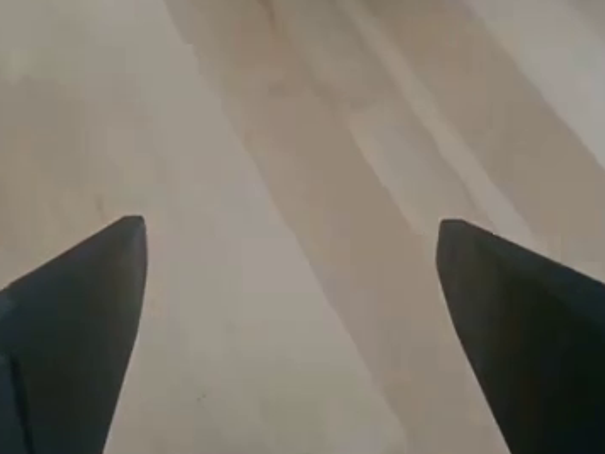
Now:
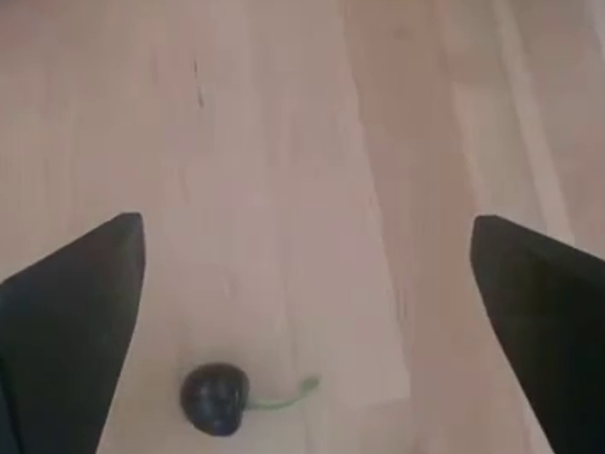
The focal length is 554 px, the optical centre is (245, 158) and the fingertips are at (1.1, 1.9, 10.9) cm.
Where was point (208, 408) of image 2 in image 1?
out of view
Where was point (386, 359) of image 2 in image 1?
[370, 410]
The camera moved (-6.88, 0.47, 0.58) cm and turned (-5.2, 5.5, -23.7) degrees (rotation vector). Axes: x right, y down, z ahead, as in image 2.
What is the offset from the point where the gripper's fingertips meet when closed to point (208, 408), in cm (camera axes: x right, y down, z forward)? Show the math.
In image 1: out of view, so can't triangulate
Estimated depth: about 18.9 cm
Right of the camera = (x - centre x) * depth / focal length = (208 - 245) * 18.9 / 554 = -1.3 cm
Down from the camera = (y - centre y) * depth / focal length = (408 - 158) * 18.9 / 554 = 8.5 cm
From the fingertips = (right, down, depth) - fingertips = (-1.3, 8.5, 18.9) - (1.1, 1.9, 10.9) = (-2.4, 6.6, 8.0) cm
If I closed now, would that point be between the fingertips? no
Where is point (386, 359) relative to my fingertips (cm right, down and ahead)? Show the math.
In image 1: (370, 410)
Lens distortion: small
With the camera's turn undone = (370, 410) rotated by (5.2, -5.5, 23.7) degrees = (217, 368)
Shift in x = 217 - 386 = -169 px
Pixels from centre = 217 - 245 = -28 px
Depth = (focal length * move right - pixels from centre * move ahead) / shift = (554 * (-6.88) - (-28) * 0.58) / (-169) = (-3811.52 - (-16.24)) / (-169) = -3795.28 / (-169) = 22.5 cm
Right of the camera = (x - centre x) * depth / focal length = (386 - 245) * 22.5 / 554 = 5.7 cm
Down from the camera = (y - centre y) * depth / focal length = (359 - 158) * 22.5 / 554 = 8.2 cm
From the fingertips = (right, down, depth) - fingertips = (5.7, 8.2, 22.5) - (1.1, 1.9, 10.9) = (4.6, 6.3, 11.6) cm
If I closed now, would that point be between the fingertips? no
